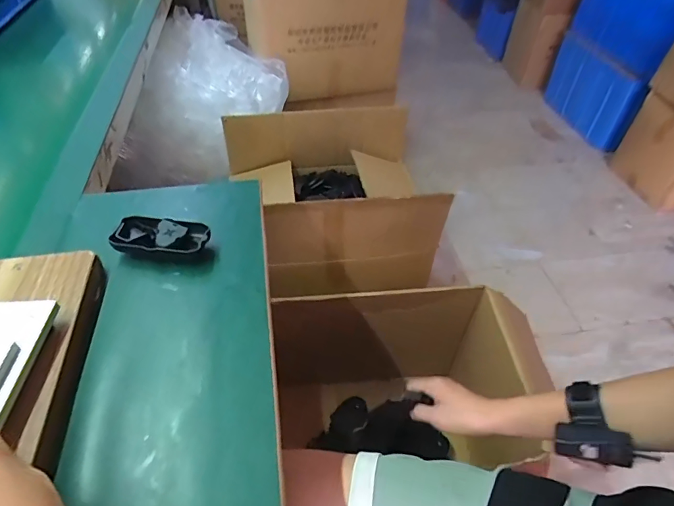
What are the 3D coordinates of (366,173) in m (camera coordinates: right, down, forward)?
(0.089, -0.236, 1.296)

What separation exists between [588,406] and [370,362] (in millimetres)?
755

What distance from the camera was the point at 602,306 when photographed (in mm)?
1495

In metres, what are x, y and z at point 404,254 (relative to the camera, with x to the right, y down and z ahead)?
(0.158, 0.004, 1.019)

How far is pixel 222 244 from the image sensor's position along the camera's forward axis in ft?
1.787

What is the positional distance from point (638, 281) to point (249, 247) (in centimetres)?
158.4

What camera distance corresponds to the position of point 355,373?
1.219 metres

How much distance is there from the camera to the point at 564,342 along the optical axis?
143.0 centimetres

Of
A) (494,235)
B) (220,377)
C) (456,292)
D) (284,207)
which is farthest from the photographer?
(494,235)

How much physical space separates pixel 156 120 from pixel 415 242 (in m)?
0.734

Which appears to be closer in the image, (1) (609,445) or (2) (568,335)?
(1) (609,445)

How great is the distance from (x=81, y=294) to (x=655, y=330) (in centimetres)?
171.9

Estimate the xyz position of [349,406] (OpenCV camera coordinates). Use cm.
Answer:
(3.2, 40.8, 115.9)

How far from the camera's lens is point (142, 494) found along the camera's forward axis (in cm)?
34.2

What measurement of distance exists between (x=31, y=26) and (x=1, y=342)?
127.4 cm

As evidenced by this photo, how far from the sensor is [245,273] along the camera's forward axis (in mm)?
527

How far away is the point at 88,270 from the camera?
46.9 centimetres

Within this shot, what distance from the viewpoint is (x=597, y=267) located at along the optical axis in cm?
161.6

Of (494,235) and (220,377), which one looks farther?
(494,235)

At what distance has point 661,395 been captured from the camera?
45.5 cm

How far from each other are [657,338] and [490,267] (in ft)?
1.912

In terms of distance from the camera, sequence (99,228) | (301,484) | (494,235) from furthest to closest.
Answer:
(494,235), (99,228), (301,484)

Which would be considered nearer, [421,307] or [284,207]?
[284,207]
